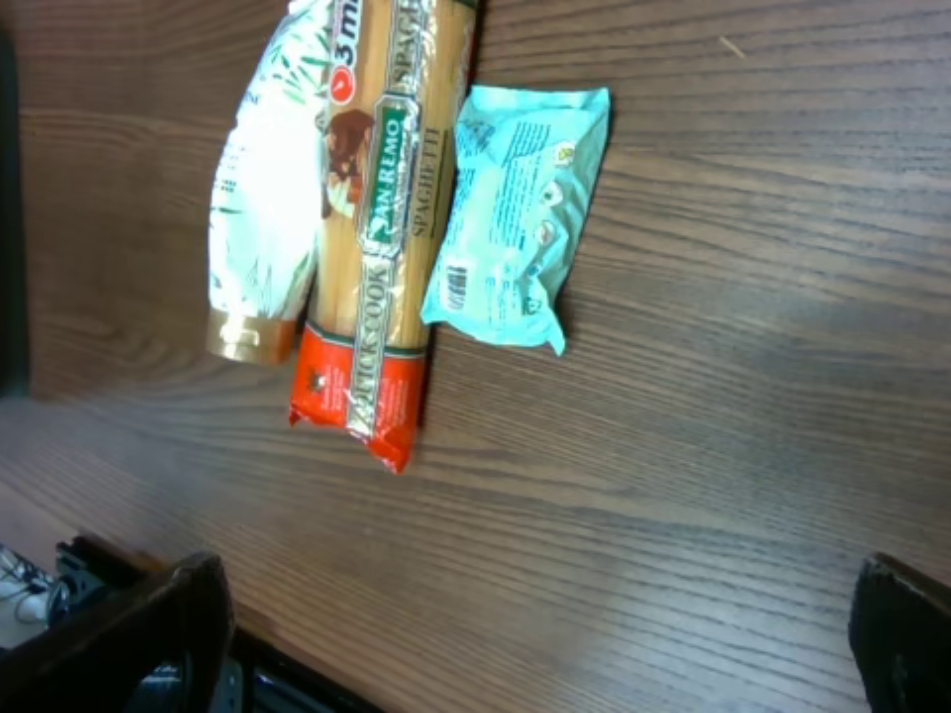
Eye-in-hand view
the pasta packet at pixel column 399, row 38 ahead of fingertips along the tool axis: 0.278 m
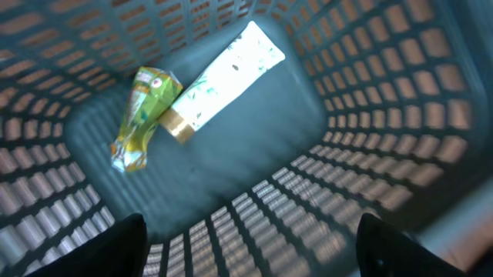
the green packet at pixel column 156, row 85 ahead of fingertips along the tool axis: 0.242 m
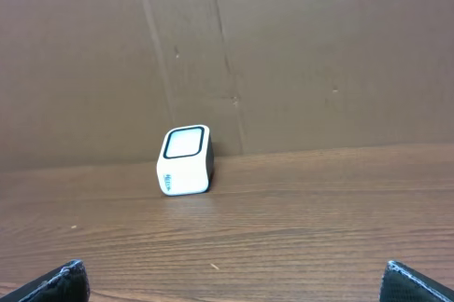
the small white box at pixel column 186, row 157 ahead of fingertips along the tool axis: 0.417 m
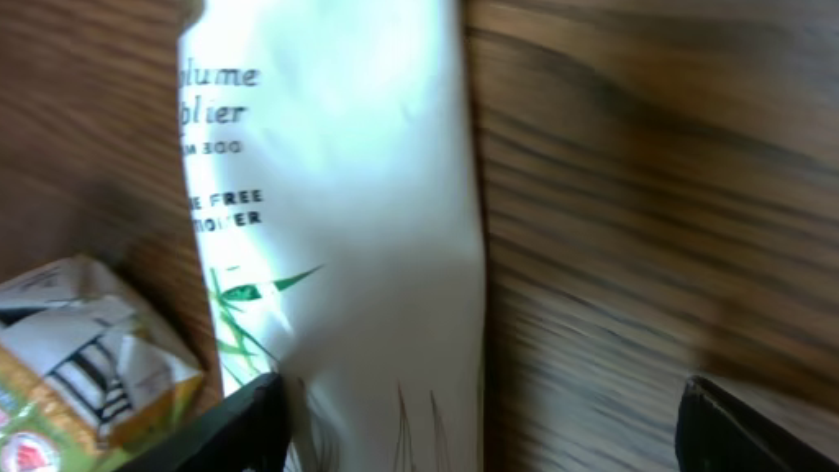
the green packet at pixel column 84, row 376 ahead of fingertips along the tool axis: 0.029 m
